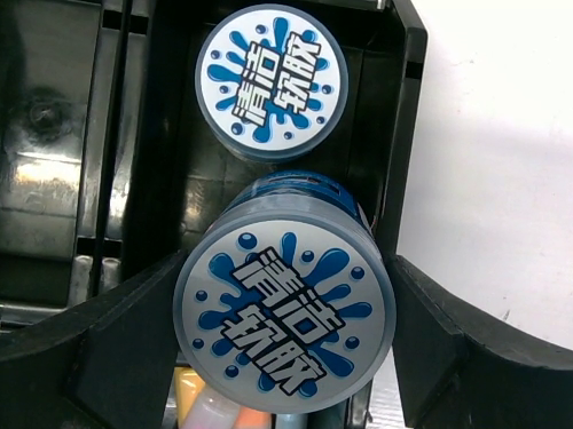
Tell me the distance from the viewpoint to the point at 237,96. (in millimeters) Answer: 186 millimeters
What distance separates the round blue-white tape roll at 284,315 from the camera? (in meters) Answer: 0.122 meters
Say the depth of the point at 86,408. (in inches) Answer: 3.2 inches
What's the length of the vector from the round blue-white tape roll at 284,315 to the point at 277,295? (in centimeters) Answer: 0.6 centimeters
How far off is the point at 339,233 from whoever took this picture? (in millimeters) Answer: 116 millimeters
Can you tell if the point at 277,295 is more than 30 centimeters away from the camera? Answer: no
